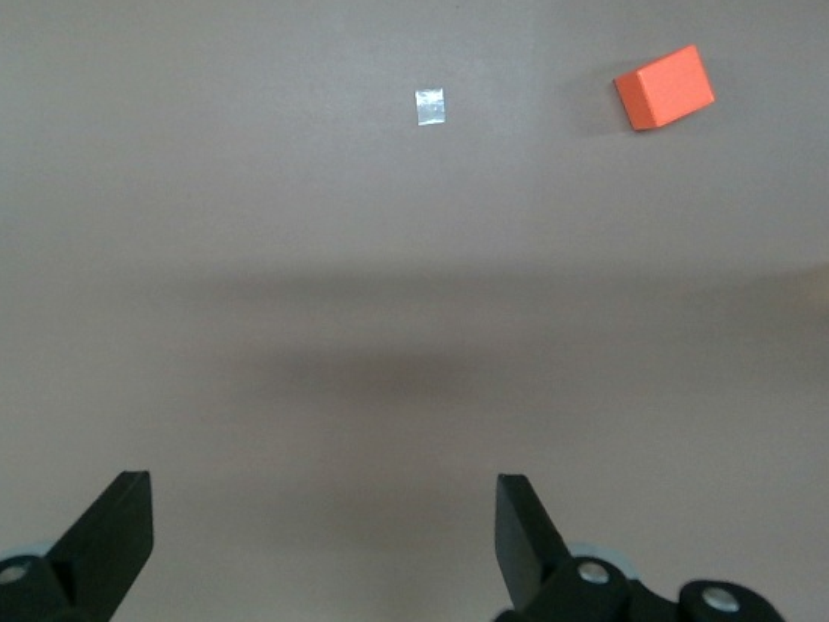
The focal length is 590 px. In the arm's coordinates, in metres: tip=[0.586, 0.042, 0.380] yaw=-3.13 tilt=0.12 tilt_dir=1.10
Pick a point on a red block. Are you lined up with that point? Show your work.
Red block: at (665, 89)
Spot straight below the gripper: (373, 253)
Error right in the picture ≈ 0.238 m
Error up in the picture ≈ 0.137 m
Picture right, in the arm's axes = (cos(yaw), sin(yaw)) = (cos(-3.13), sin(-3.13)) = (-1.000, -0.012)
Picture up, in the arm's axes = (-sin(yaw), cos(yaw)) = (0.012, -1.000)
Move = error right · picture right + error up · picture up = 0.238 · (-1.000, -0.012) + 0.137 · (0.012, -1.000) = (-0.236, -0.140) m
Goal = tip + move = (0.586, 0.042) + (-0.236, -0.140) = (0.350, -0.098) m
Distance to move = √((-0.236)² + (-0.140)²) = 0.274 m
Lined up (within 0.02 m)? 0.274 ≥ 0.02, so no
